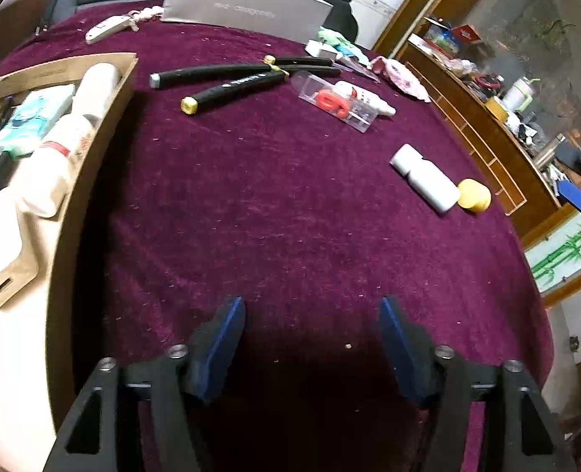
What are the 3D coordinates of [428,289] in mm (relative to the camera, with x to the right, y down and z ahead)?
(108, 42, 181)

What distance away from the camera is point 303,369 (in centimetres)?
12.0

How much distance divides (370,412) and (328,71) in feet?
1.32

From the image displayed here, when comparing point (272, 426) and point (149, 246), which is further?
point (149, 246)

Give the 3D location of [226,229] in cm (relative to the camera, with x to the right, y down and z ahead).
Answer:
(-3.7, -0.3, 14.7)

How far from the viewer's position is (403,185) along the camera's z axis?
245mm

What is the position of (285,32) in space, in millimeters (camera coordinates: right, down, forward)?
(-16, -364, 357)

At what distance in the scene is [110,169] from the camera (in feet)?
0.44

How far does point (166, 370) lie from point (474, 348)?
0.748ft

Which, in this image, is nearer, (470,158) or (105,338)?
(105,338)

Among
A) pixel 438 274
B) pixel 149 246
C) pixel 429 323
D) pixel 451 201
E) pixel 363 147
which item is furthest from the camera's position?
pixel 363 147

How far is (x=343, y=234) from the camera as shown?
0.584 feet

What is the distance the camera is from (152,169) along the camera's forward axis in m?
0.15

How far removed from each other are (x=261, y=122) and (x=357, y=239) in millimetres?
131

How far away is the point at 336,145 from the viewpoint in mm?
235

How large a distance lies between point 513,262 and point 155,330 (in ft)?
1.40

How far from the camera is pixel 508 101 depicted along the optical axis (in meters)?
0.73

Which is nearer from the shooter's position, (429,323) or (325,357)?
(325,357)

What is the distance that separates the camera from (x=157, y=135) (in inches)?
6.43

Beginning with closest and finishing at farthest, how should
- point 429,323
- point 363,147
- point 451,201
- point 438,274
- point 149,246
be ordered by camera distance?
1. point 149,246
2. point 429,323
3. point 438,274
4. point 451,201
5. point 363,147

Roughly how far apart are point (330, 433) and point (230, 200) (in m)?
0.15

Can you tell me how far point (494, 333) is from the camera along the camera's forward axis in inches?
7.26

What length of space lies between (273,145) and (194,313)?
144 mm
